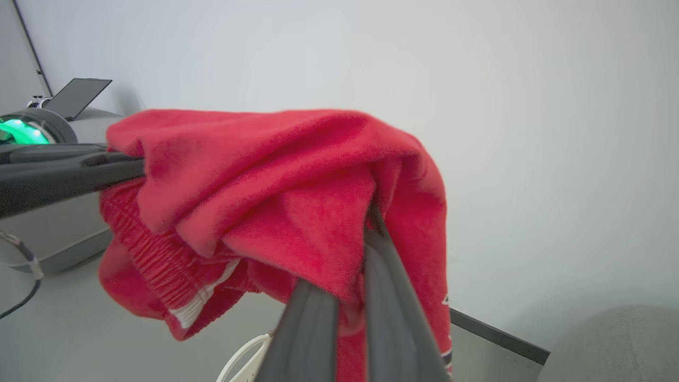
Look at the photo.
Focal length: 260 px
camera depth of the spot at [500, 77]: 362 mm.
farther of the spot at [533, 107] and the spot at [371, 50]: The spot at [371, 50].
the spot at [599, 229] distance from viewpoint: 376 mm.
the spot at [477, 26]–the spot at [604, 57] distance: 153 mm.
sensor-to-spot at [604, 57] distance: 300 mm.
